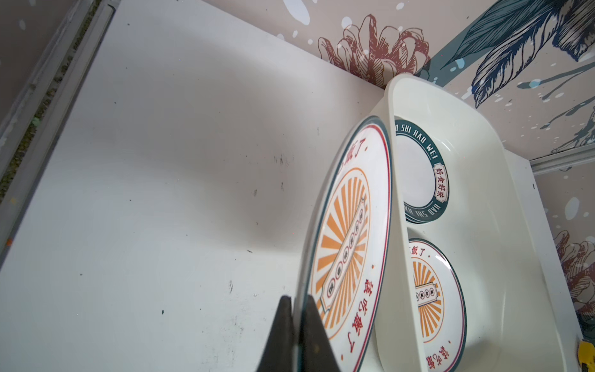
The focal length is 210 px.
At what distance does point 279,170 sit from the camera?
30.7 cm

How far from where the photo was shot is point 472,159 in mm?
467

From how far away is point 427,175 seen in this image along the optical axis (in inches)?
16.48

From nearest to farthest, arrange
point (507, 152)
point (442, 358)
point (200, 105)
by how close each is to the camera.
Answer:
point (200, 105) < point (442, 358) < point (507, 152)

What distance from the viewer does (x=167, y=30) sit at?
287 millimetres

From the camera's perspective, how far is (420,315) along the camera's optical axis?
1.083 ft

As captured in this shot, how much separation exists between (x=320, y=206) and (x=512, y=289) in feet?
1.652

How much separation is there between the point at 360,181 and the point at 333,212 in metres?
0.047

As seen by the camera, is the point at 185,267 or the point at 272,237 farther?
the point at 272,237

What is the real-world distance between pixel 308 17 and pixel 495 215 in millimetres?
496

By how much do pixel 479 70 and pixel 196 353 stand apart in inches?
25.68

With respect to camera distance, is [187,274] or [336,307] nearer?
[336,307]

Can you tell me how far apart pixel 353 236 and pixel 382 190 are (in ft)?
0.194

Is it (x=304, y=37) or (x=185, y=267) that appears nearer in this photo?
(x=185, y=267)

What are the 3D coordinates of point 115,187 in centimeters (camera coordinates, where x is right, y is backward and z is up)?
(-18.8, -21.9, -0.2)

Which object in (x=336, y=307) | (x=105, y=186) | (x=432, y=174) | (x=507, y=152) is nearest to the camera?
(x=336, y=307)

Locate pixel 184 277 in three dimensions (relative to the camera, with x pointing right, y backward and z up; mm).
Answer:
(-119, -226, -89)

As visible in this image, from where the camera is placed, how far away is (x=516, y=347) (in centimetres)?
36.9

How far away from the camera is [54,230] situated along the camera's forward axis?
0.192m

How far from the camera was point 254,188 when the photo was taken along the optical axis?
0.284m

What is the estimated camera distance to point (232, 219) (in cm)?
26.2

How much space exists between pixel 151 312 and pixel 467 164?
1.967 feet

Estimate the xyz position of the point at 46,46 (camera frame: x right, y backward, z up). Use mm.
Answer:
(-310, -258, 161)
